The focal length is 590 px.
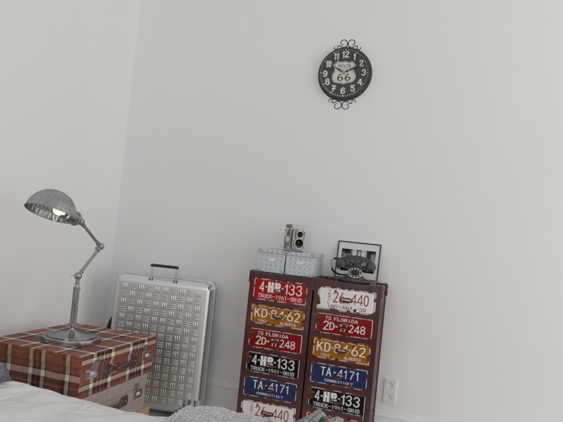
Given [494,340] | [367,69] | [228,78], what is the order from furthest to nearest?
1. [228,78]
2. [367,69]
3. [494,340]

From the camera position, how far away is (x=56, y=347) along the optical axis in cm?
262

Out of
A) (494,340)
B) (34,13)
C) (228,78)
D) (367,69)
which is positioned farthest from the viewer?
(228,78)

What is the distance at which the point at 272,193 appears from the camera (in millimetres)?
3652

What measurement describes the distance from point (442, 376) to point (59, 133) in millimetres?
2544

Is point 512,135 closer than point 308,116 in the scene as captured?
Yes

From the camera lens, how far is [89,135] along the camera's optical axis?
358 cm

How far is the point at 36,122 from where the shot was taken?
3125 millimetres

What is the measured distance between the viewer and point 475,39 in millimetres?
3374

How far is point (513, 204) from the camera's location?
10.7 feet

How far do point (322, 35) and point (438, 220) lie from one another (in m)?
1.32

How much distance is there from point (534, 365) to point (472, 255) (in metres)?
0.66

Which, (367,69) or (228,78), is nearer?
(367,69)

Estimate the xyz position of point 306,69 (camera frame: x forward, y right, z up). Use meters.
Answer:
(3.64, 0.15, 0.87)

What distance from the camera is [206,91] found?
12.5 feet

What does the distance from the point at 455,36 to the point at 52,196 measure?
236cm

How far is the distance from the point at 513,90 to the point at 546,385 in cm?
161

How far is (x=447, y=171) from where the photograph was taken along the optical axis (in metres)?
3.37

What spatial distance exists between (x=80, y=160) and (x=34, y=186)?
412mm

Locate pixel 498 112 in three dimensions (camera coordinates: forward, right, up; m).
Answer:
(3.31, 1.21, 0.55)

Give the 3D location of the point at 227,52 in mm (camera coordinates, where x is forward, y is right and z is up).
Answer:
(3798, -346, 1018)

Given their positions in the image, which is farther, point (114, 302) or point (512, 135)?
point (114, 302)

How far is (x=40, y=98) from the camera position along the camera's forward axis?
10.3ft
